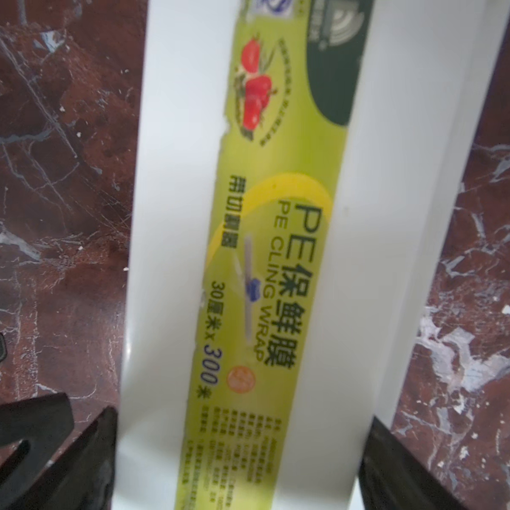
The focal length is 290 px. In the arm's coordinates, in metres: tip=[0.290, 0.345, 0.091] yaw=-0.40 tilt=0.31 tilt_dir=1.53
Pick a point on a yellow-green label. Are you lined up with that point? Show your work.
Yellow-green label: at (276, 248)
Spot straight below the gripper: (235, 419)
Gap right in the picture ≈ 0.012 m
Gap up in the picture ≈ 0.056 m
Picture right, in the arm's axes = (cos(yaw), sin(yaw)) = (cos(-0.40), sin(-0.40)) = (0.921, -0.389)
Picture up, in the arm's axes = (-sin(yaw), cos(yaw)) = (0.389, 0.921)
Move = gap right * picture right + gap up * picture up = 0.012 * (0.921, -0.389) + 0.056 * (0.389, 0.921) = (0.033, 0.047) m
Goal = tip + move = (0.290, 0.345) + (0.033, 0.047) = (0.323, 0.392) m
Length of the move = sqrt(0.033^2 + 0.047^2) = 0.057 m
Lined up (within 0.02 m)? 0.057 >= 0.02, so no
